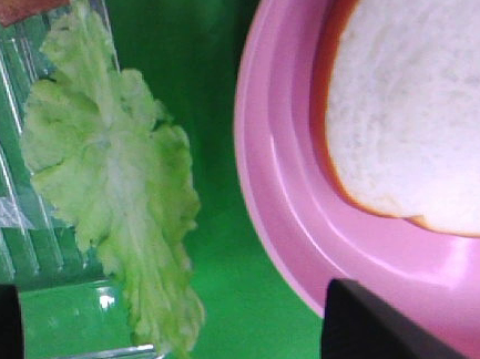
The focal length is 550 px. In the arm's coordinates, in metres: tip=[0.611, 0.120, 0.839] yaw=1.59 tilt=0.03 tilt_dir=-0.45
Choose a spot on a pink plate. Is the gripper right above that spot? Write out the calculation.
Pink plate: at (461, 285)
Going straight down, the gripper lands at: (169, 268)
Error right in the picture ≈ 0.119 m
Error up in the picture ≈ -0.047 m
Picture right, in the arm's axes = (cos(yaw), sin(yaw)) = (cos(1.59), sin(1.59)) = (-0.019, 1.000)
Picture up, in the arm's axes = (-sin(yaw), cos(yaw)) = (-1.000, -0.019)
Move = error right * picture right + error up * picture up = 0.119 * (-0.019, 1.000) + (-0.047) * (-1.000, -0.019) = (0.045, 0.120) m
Goal = tip + move = (0.611, 0.120) + (0.045, 0.120) = (0.656, 0.240) m
Length of the move = sqrt(0.045^2 + 0.120^2) = 0.128 m
Lined up (within 0.02 m)? 0.128 >= 0.02, so no
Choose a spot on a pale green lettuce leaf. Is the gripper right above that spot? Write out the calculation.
Pale green lettuce leaf: at (72, 141)
Going straight down, the gripper lands at: (169, 268)
Error right in the picture ≈ -0.037 m
Error up in the picture ≈ 0.009 m
Picture right, in the arm's axes = (cos(yaw), sin(yaw)) = (cos(1.59), sin(1.59)) = (-0.019, 1.000)
Picture up, in the arm's axes = (-sin(yaw), cos(yaw)) = (-1.000, -0.019)
Move = error right * picture right + error up * picture up = -0.037 * (-0.019, 1.000) + 0.009 * (-1.000, -0.019) = (-0.008, -0.037) m
Goal = tip + move = (0.611, 0.120) + (-0.008, -0.037) = (0.603, 0.083) m
Length of the move = sqrt((-0.008)^2 + (-0.037)^2) = 0.038 m
Lined up (within 0.02 m)? 0.038 >= 0.02, so no
